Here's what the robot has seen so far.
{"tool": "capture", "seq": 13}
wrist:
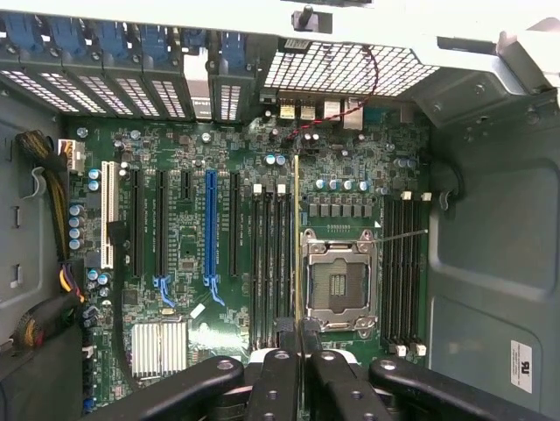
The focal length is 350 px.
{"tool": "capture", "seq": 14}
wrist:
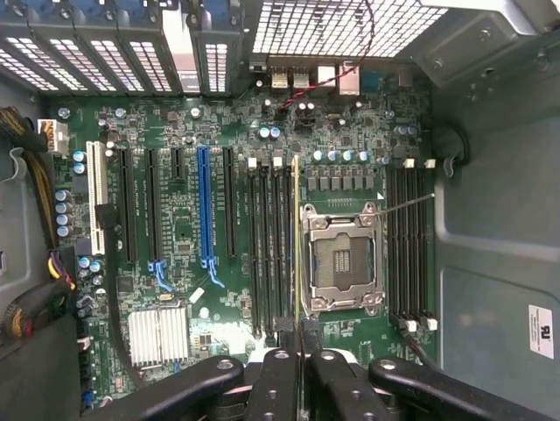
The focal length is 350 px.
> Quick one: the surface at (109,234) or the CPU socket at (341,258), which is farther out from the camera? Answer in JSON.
{"estimate": "CPU socket at (341,258)"}
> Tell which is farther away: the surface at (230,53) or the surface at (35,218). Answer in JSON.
{"estimate": "surface at (35,218)"}
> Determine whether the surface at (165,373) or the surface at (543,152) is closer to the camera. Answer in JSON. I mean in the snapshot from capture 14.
{"estimate": "surface at (543,152)"}
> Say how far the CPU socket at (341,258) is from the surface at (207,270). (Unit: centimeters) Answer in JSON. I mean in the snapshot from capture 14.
{"estimate_cm": 11.7}
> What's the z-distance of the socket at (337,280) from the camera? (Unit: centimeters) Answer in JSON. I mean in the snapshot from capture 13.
{"estimate_cm": 31.7}
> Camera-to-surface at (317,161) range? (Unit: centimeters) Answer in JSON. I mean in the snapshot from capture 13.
{"estimate_cm": 31.4}
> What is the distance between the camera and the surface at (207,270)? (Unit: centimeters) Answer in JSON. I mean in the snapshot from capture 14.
{"estimate_cm": 28.7}
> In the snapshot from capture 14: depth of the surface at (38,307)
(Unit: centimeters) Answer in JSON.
{"estimate_cm": 20.7}
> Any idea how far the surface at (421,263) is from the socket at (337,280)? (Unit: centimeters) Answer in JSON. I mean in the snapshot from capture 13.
{"estimate_cm": 8.7}
